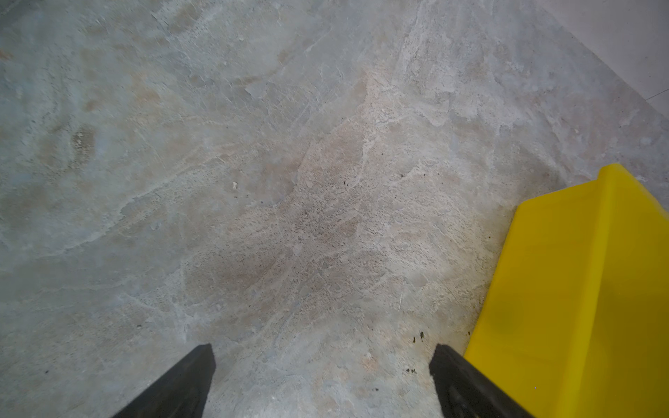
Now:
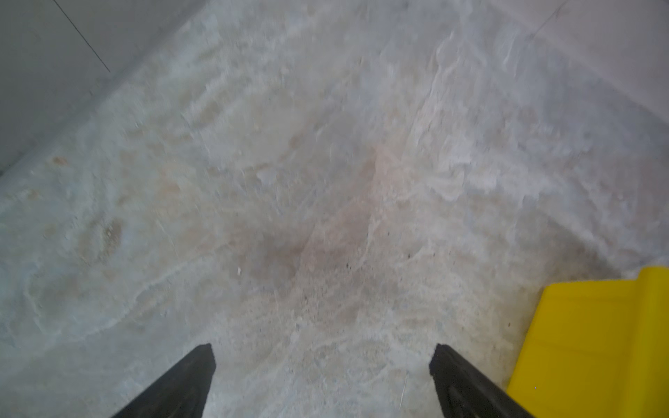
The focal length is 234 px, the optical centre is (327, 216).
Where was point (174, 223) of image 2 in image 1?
[157, 134]
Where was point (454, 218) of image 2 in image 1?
[441, 143]
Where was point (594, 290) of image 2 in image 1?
[561, 195]
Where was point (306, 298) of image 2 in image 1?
[306, 212]
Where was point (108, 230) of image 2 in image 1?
[77, 137]
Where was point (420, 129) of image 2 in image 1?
[408, 56]
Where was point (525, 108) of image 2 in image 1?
[502, 45]
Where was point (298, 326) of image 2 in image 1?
[300, 239]
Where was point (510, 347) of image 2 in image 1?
[491, 256]
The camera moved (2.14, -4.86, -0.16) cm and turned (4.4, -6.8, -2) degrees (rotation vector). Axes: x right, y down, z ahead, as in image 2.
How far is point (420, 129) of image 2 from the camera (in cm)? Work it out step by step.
Match in image 1: (408, 56)
Lens distortion: small, but non-square pixels can throw off triangulation
Estimated depth ≈ 24.4 cm
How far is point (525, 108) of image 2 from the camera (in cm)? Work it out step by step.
Match in image 1: (502, 45)
Lens distortion: small, but non-square pixels can throw off triangulation
Estimated depth ≈ 28.2 cm
